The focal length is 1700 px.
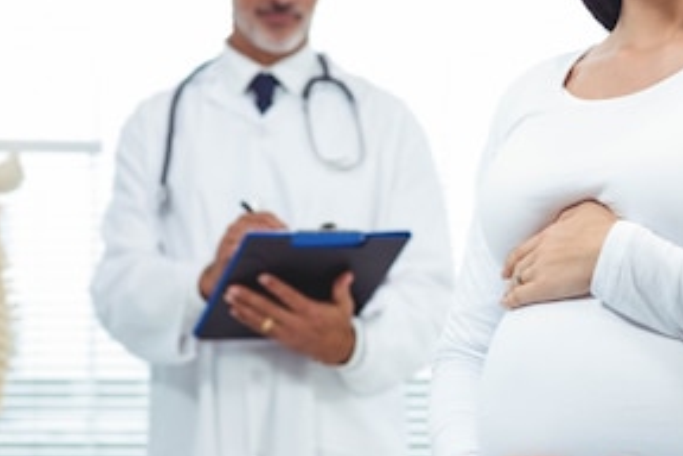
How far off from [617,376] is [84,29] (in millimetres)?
2747

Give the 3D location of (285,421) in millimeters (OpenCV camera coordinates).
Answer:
(-86, 300, 2656)

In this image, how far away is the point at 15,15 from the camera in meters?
3.92

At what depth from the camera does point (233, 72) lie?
9.45 ft

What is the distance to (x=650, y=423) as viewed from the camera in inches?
51.9

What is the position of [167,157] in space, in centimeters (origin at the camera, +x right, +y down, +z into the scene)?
(-28, -11, 279)

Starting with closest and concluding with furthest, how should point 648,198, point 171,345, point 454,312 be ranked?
point 648,198 → point 454,312 → point 171,345

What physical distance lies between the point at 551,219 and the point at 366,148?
1389 millimetres

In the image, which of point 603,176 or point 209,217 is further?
point 209,217

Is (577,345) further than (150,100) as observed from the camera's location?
No

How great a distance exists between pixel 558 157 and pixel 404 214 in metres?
1.38

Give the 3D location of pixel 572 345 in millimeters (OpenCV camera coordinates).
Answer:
(185, 94, 1359)

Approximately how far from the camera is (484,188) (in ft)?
5.03

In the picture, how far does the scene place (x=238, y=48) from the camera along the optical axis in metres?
2.90

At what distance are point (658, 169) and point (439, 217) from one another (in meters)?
1.48

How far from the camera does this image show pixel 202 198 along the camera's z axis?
2784 mm

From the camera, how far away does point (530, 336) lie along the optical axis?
140 centimetres

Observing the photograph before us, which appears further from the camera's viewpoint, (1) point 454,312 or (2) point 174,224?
(2) point 174,224

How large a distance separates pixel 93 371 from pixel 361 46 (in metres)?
0.95

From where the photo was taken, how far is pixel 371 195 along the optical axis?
2800mm

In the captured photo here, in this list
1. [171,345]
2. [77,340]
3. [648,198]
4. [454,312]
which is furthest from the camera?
[77,340]

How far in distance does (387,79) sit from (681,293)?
256 cm

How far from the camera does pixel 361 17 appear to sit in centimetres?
382
